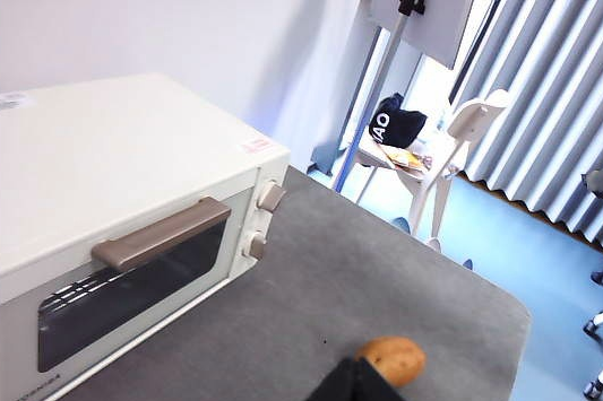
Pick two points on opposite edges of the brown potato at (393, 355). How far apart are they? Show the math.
Real size ≈ 6.9 cm
Endpoints: (373, 340), (418, 374)
Apparent size = sqrt((418 - 373)^2 + (374 - 340)^2) = 56 px
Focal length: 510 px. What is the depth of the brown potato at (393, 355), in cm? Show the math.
Depth = focal length * real size / apparent size = 510 * 6.9 / 56 = 62.8 cm
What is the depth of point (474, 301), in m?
0.870
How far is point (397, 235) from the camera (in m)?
0.950
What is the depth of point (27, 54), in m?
0.674
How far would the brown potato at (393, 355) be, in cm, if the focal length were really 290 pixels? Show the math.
Depth = focal length * real size / apparent size = 290 * 6.9 / 56 = 35.7 cm
